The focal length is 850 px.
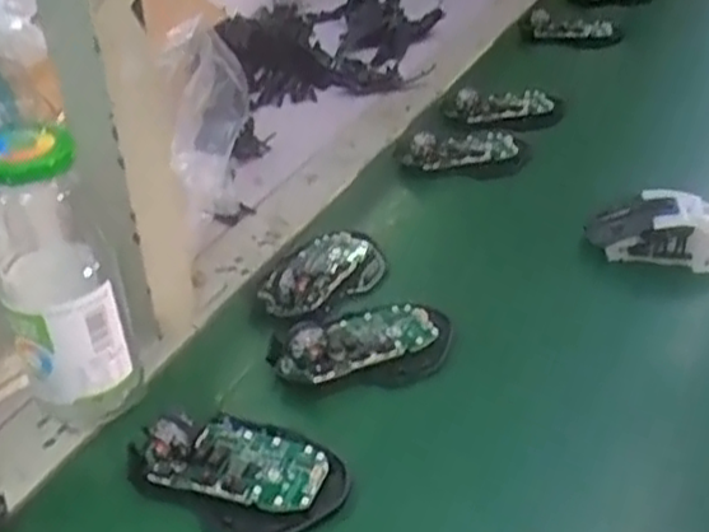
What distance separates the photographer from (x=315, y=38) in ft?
3.273

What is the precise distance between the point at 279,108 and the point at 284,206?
0.206 m

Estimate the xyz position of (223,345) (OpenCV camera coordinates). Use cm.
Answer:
(-8.5, 5.2, 56.0)

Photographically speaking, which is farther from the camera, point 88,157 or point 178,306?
point 178,306

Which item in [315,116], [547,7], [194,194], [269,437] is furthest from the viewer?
[547,7]

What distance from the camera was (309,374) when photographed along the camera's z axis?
51.0 cm

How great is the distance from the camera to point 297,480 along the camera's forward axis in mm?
442

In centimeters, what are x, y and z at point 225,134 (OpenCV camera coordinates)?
(-9.6, -9.9, 64.3)

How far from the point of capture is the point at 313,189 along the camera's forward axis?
28.18 inches

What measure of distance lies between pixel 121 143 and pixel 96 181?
0.090ft

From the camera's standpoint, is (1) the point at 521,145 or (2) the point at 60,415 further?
(1) the point at 521,145

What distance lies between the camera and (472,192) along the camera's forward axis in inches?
28.25

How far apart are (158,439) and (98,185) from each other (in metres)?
0.145

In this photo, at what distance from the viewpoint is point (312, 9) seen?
1084 mm

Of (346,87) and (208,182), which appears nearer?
(208,182)

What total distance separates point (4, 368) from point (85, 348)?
8.5 centimetres

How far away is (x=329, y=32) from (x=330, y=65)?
116 millimetres

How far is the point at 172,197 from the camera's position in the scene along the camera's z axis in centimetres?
57.2

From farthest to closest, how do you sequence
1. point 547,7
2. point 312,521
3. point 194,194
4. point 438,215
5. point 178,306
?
point 547,7 → point 438,215 → point 194,194 → point 178,306 → point 312,521

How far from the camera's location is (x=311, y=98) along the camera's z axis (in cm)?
86.9

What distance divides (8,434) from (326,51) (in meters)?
0.593

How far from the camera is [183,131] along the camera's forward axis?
2.048ft

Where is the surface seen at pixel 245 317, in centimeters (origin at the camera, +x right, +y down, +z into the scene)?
(-7.4, 3.5, 57.9)
